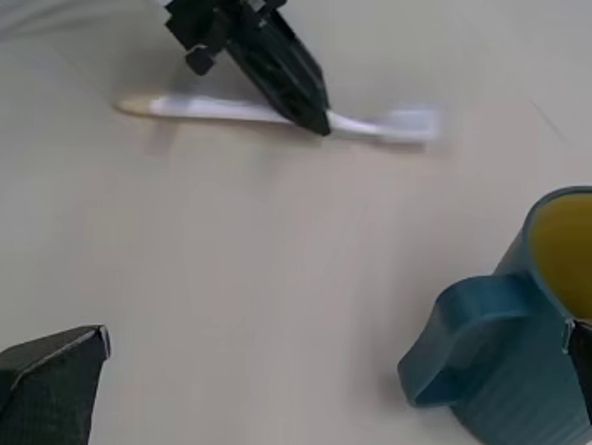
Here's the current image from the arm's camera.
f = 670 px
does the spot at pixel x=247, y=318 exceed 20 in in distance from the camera No
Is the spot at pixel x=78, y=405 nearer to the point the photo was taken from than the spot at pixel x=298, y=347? Yes
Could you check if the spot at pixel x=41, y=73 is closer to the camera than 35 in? Yes
